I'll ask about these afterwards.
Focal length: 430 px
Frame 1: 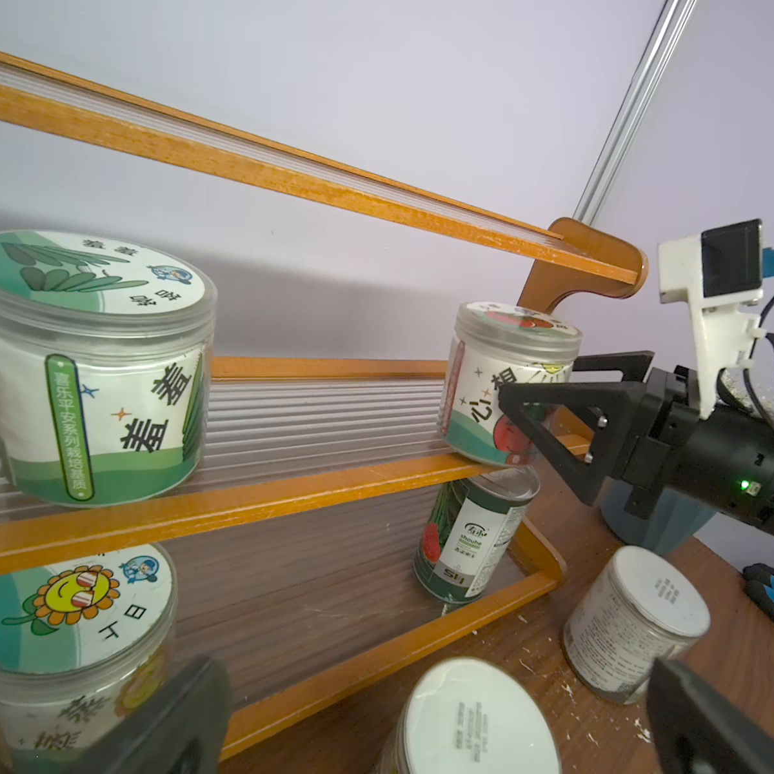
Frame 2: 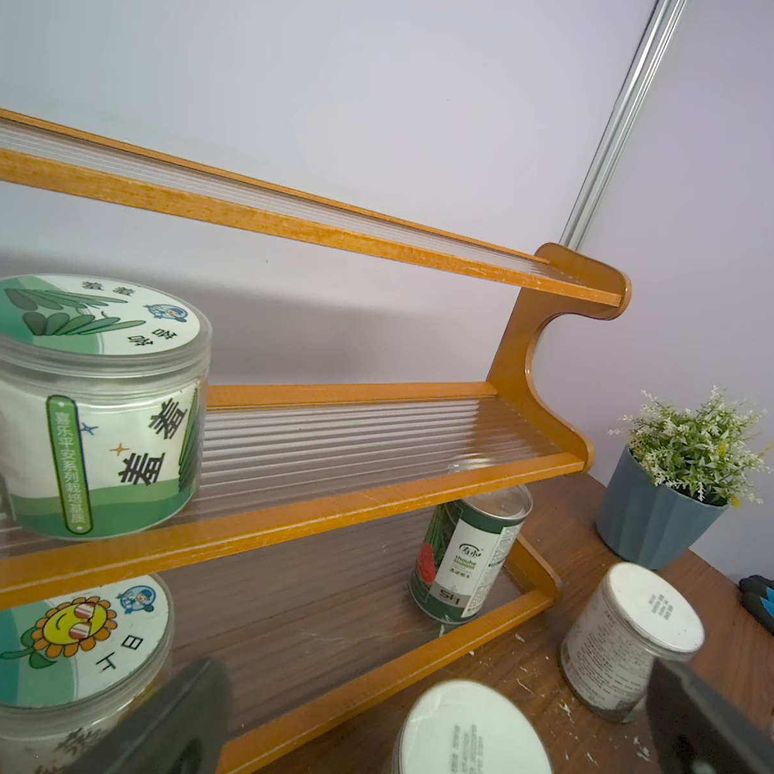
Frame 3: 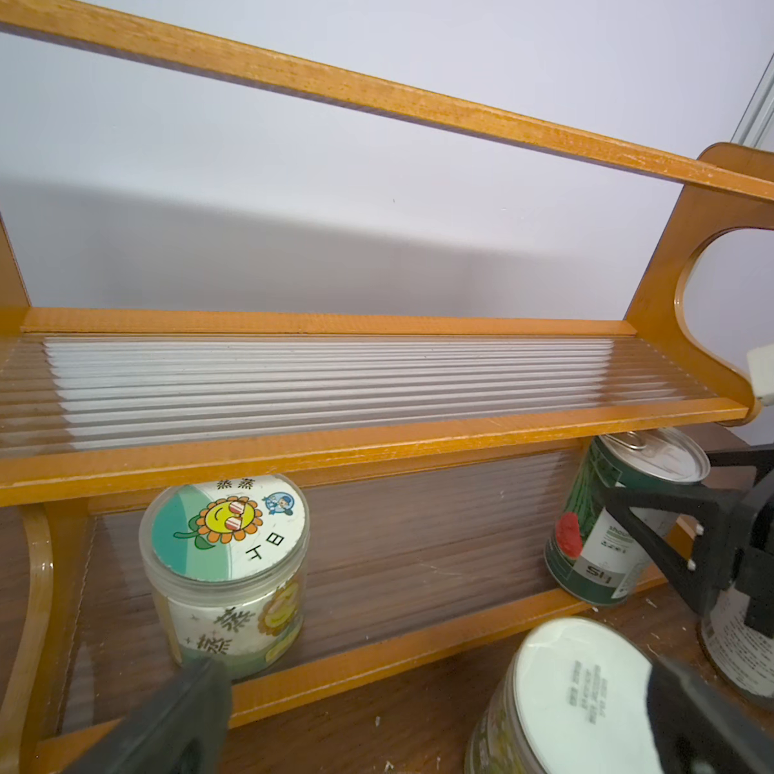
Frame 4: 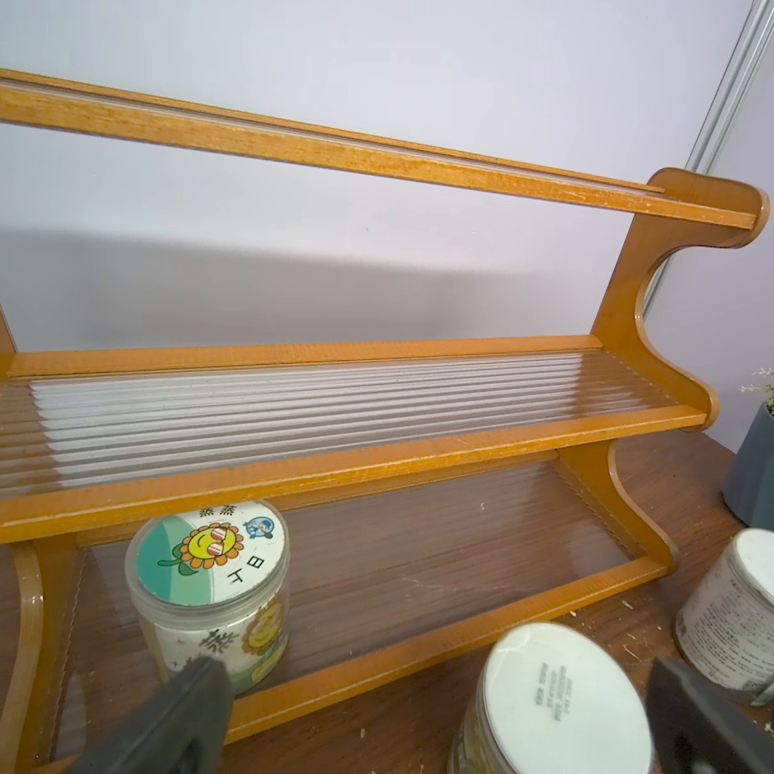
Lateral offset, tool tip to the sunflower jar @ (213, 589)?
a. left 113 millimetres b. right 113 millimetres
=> a. left 113 millimetres
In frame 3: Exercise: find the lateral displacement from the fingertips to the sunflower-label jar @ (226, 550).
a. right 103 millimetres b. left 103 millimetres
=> b. left 103 millimetres
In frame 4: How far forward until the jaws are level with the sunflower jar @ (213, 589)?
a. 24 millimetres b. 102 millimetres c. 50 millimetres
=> b. 102 millimetres
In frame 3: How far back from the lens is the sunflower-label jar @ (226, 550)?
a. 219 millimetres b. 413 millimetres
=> a. 219 millimetres
